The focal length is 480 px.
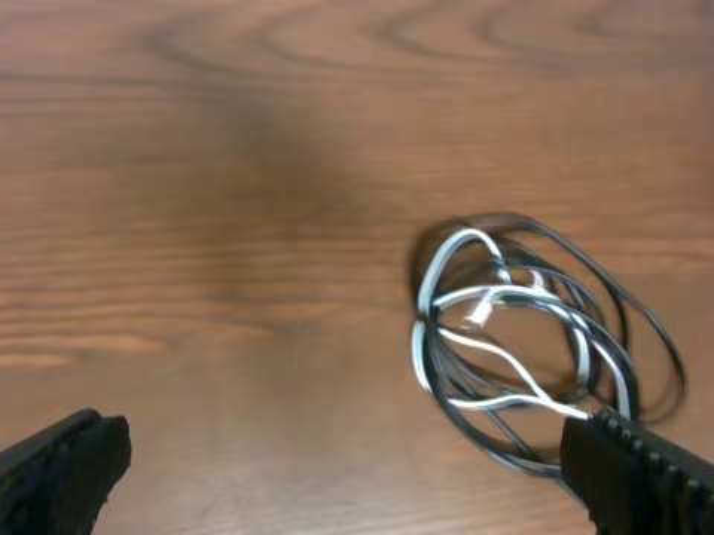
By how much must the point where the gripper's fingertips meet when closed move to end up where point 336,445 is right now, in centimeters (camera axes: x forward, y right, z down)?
(23.4, -1.1, 8.8)

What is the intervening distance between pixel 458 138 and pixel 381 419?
0.777ft

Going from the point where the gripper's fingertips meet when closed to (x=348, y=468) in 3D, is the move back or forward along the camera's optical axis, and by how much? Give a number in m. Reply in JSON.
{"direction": "forward", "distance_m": 0.231}

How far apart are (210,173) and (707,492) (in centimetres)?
36.0

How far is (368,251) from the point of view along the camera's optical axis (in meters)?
0.370

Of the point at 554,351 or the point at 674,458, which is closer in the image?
the point at 674,458

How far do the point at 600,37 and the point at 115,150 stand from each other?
448 mm

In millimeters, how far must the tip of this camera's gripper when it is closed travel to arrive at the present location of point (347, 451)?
251

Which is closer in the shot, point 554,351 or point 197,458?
point 197,458

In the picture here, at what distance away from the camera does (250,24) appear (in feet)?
1.353

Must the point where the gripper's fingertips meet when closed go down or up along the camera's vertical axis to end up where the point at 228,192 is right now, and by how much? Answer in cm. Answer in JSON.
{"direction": "up", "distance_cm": 9.1}

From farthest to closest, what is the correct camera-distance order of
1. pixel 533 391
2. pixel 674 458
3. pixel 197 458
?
1. pixel 533 391
2. pixel 197 458
3. pixel 674 458

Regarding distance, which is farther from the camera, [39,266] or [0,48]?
[0,48]

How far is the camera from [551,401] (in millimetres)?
336

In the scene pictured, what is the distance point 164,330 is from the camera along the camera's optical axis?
33.3 centimetres

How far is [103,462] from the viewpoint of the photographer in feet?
0.275

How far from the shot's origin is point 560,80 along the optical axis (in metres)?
0.441

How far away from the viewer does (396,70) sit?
16.53 inches

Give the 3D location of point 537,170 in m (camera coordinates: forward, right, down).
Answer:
(0.411, 0.153, -0.082)

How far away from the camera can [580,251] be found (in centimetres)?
39.2

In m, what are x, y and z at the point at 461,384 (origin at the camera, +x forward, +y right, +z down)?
(0.351, 0.076, 0.085)

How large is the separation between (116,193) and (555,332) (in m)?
0.348

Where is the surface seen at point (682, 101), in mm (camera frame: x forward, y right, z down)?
(453, 304, -155)

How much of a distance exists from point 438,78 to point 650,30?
0.232 m

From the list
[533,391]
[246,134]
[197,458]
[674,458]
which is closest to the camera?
[674,458]

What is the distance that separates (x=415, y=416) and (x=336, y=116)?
0.801 feet

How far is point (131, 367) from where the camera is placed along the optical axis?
0.324m
